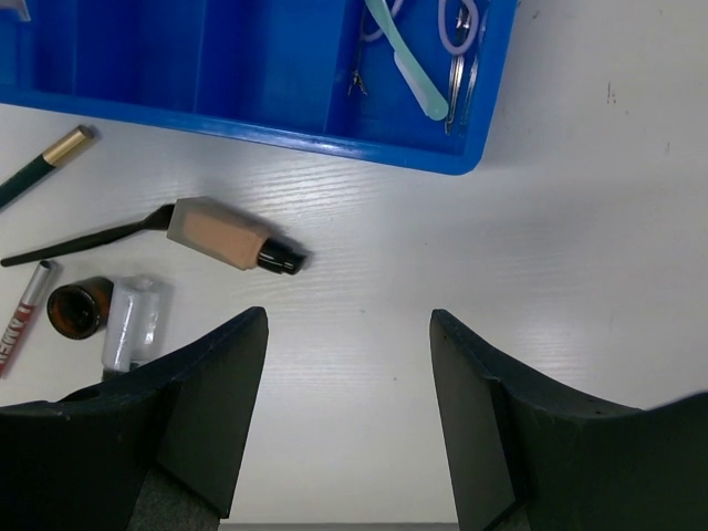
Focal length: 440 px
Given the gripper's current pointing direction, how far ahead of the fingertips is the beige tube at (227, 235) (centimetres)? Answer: About 13.4 centimetres.
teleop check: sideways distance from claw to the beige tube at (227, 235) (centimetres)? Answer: 9.3 centimetres to the left.
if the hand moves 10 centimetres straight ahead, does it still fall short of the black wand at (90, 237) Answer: Yes.
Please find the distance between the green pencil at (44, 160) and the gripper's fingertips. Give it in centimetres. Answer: About 32.3 centimetres.
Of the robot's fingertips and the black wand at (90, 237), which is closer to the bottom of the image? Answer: The robot's fingertips.
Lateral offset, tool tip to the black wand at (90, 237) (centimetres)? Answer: 21.7 centimetres to the left.
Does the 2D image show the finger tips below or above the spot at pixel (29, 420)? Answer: Above.
